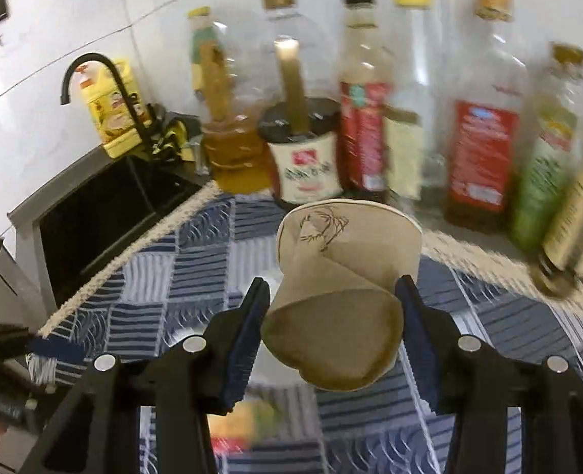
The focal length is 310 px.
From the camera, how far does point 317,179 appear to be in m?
0.343

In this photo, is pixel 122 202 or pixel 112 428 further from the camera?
pixel 122 202

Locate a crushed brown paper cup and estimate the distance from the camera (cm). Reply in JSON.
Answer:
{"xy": [338, 298], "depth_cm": 9.5}

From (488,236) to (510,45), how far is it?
0.639 feet

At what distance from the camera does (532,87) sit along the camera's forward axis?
0.181 meters

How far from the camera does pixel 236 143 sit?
0.395 meters

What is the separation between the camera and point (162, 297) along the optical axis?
32.3 centimetres

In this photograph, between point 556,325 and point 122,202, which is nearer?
point 556,325

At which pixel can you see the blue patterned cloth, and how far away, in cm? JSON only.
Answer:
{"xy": [511, 328], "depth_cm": 20.6}

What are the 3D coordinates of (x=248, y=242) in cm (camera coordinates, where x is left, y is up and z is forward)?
(4.9, -0.6, 36.1)

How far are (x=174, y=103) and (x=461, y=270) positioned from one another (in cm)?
70.6

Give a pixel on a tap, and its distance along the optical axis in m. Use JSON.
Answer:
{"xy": [127, 98], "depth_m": 0.594}

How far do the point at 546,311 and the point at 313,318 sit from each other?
0.244m

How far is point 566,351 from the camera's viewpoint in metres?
0.170

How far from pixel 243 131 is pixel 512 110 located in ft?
1.015

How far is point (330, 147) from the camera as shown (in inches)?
12.82

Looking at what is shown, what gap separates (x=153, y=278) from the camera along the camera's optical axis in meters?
0.348

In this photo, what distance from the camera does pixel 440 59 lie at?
0.214m

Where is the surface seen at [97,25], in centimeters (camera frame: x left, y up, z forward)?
(52.9, 51.8, 55.2)

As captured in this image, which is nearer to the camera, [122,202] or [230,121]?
[230,121]

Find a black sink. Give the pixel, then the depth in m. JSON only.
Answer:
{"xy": [93, 221], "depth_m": 0.694}
